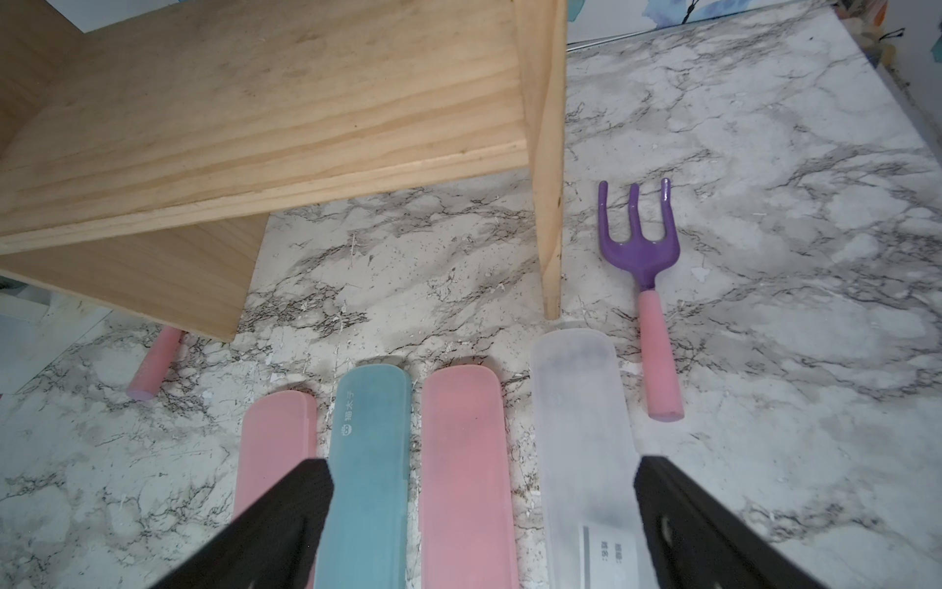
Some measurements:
Q: How far are the gripper fingertips from the purple fork seen at column 642, row 256?
A: Around 287 mm to the purple fork seen at column 642, row 256.
Q: camera view, up or down, to get the fingers pointed at the end teal case seen at column 361, row 550
A: Down, as the camera sees it.
Q: Please say distance from gripper finger tip until the pink case seen at column 466, row 512.
A: My estimate: 214 mm.
Q: Which way must you shift to be aligned with the end teal case seen at column 361, row 550: left or right?
A: Left for the end teal case seen at column 361, row 550.
